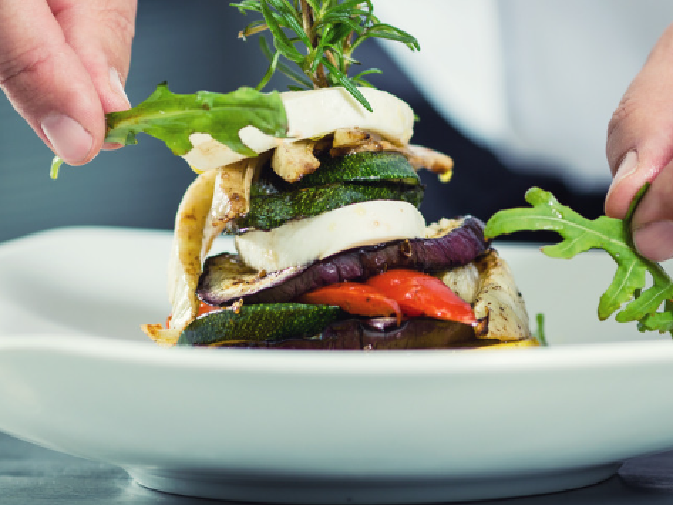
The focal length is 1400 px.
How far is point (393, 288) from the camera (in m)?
0.355
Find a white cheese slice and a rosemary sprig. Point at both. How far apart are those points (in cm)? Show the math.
White cheese slice: pixel (313, 124), depth: about 35.3 cm
Rosemary sprig: pixel (318, 19), depth: about 37.5 cm
Offset in the image plane: about 2.9 cm
Depth offset = 37.5 - 35.3 = 2.2 cm
Total distance = sqrt(offset in the image plane^2 + depth offset^2) = sqrt(2.9^2 + 2.2^2) = 3.6 cm
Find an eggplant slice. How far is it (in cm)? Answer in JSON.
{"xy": [342, 265], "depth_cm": 35.5}
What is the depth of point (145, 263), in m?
0.509
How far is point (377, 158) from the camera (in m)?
0.370
